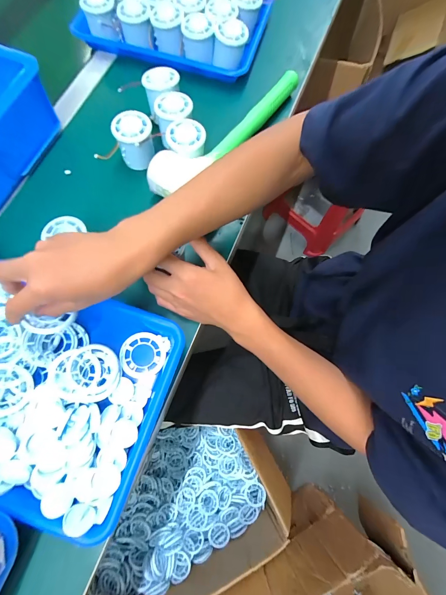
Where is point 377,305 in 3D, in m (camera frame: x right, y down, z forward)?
(0.190, 0.012, 0.332)

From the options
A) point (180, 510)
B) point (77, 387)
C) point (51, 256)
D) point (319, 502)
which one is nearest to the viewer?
point (51, 256)

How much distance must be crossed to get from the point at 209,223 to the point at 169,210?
48mm

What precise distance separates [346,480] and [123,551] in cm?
76.3

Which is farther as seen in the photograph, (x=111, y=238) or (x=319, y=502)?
(x=319, y=502)

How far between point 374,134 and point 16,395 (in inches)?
17.90

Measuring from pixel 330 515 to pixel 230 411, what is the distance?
1.510 ft

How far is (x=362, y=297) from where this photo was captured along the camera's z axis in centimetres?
36.6

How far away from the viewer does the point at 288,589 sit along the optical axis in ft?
1.732

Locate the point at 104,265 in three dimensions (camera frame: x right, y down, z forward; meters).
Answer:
(-0.115, -0.029, 0.253)

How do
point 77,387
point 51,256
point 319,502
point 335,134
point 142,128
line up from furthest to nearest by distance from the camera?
1. point 319,502
2. point 142,128
3. point 77,387
4. point 335,134
5. point 51,256

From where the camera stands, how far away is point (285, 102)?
0.519 m

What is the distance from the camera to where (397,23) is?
125.4 cm

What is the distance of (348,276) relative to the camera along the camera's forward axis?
0.505 metres

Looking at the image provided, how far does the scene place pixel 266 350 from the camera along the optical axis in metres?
0.334

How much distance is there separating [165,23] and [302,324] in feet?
1.865

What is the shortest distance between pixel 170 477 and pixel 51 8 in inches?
47.73

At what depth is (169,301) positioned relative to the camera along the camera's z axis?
13.43 inches

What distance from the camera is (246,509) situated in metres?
0.682

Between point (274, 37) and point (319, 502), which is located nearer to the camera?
point (274, 37)

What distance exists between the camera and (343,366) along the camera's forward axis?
1.247 ft

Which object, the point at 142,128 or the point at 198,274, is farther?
the point at 142,128

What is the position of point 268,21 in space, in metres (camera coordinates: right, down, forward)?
(0.082, -0.508, 0.540)
